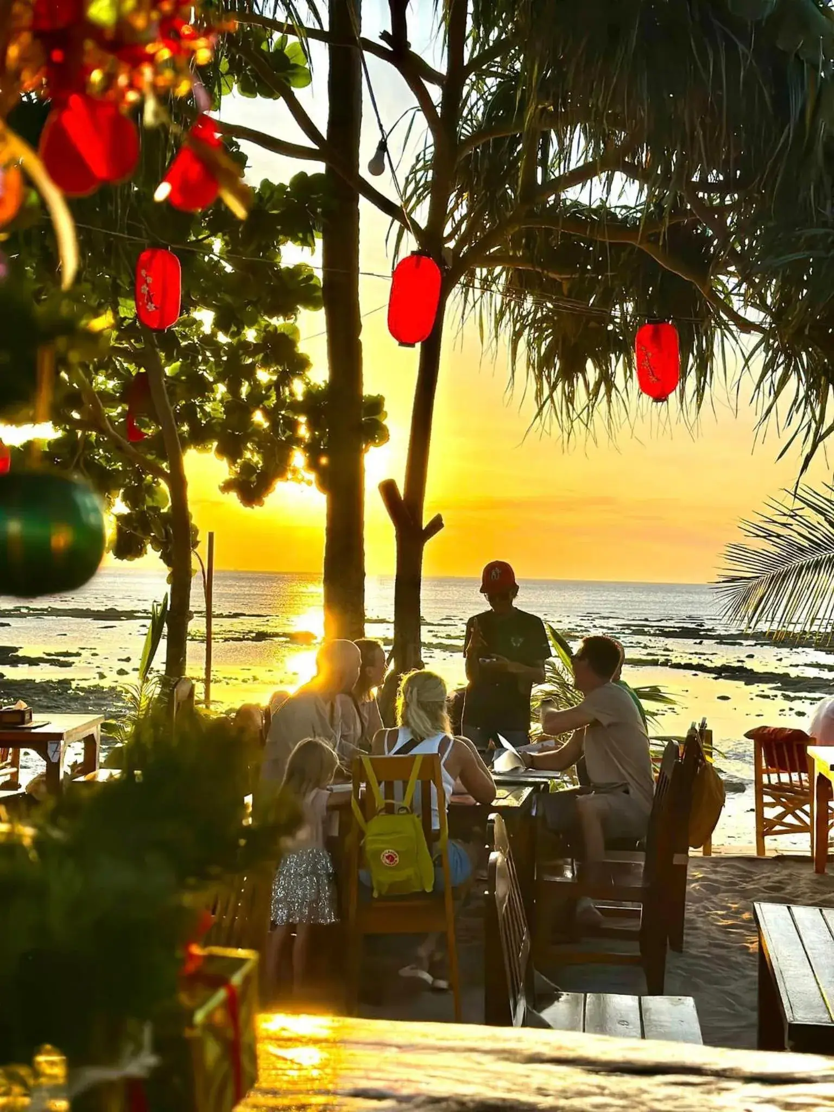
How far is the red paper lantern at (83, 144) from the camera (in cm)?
62.1
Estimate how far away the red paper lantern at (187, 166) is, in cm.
66.9
